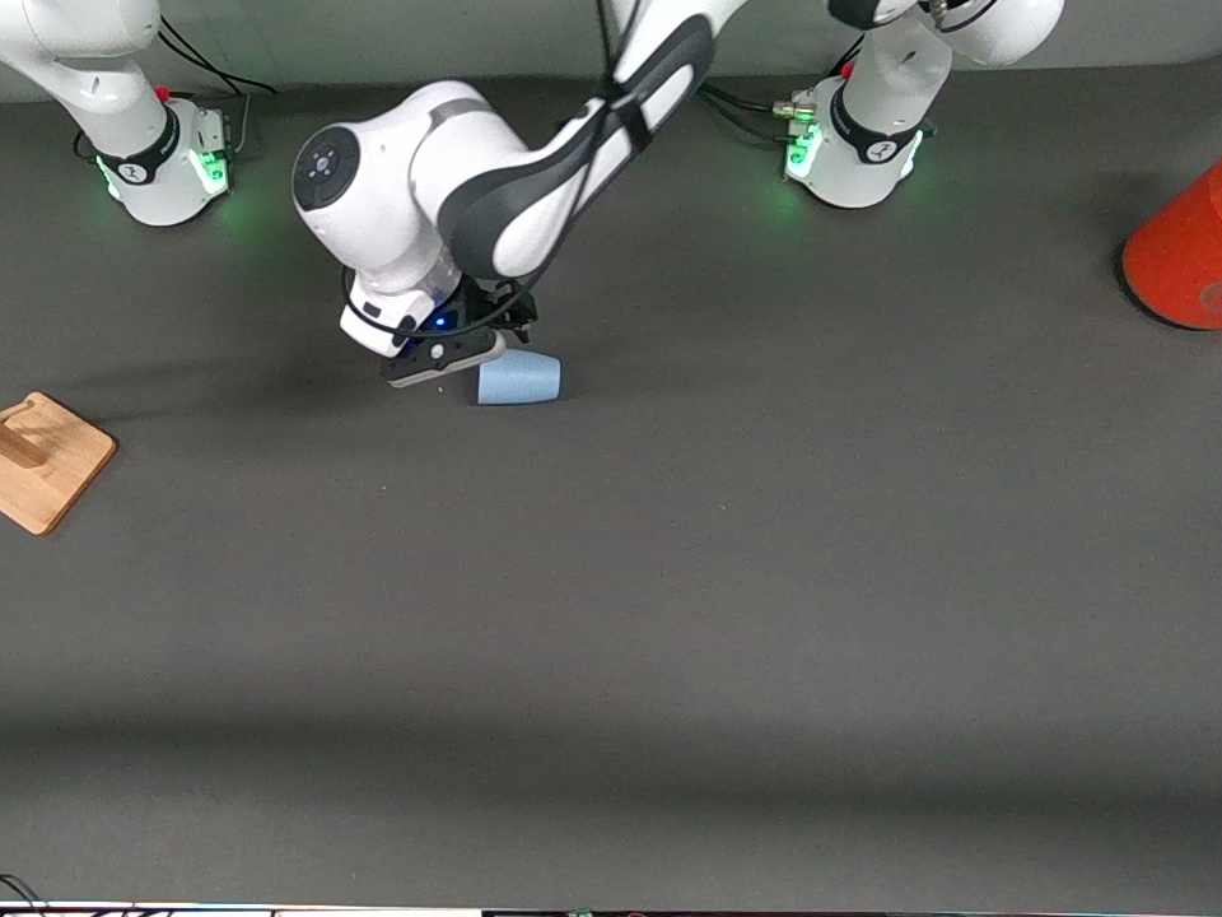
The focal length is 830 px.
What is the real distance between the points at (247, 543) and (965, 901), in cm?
93.3
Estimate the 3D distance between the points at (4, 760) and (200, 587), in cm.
29.8
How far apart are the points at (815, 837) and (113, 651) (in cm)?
86.3
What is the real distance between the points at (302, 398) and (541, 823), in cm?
63.0
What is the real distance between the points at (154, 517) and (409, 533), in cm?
34.1
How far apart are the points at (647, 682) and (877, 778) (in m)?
0.278
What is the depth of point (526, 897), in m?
0.930
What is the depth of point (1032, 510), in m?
1.054
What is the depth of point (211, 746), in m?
0.997
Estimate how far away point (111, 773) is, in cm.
98.8
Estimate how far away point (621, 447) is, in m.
1.111
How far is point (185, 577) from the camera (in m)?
1.070
